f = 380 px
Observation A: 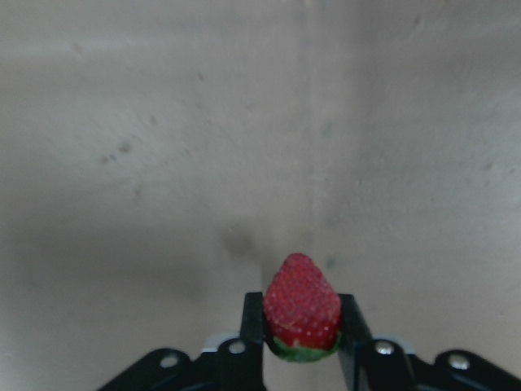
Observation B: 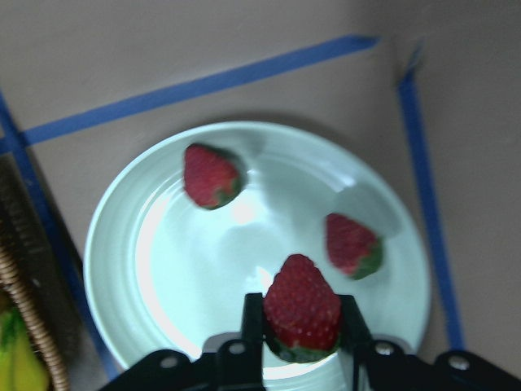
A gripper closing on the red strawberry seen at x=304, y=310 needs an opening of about 2.8 cm.
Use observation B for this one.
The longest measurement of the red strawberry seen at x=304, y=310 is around 4.4 cm.
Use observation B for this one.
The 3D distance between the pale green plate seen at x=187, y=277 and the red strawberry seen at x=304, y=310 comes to 12.7 cm.
